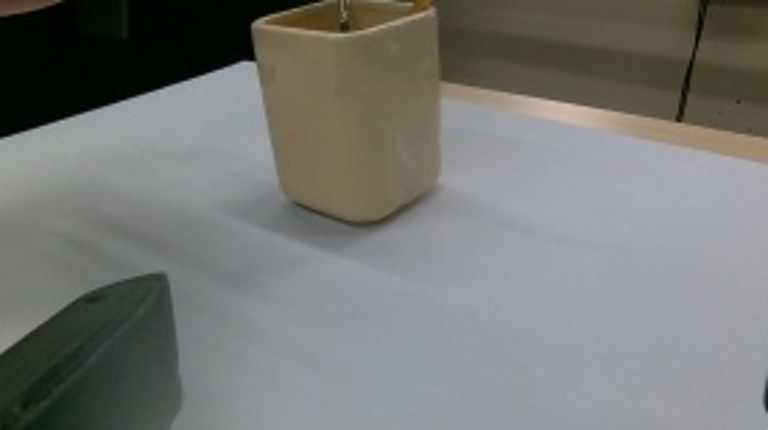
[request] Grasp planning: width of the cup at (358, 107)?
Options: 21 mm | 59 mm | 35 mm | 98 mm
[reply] 98 mm
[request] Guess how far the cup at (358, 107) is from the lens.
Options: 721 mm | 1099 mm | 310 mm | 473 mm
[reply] 310 mm
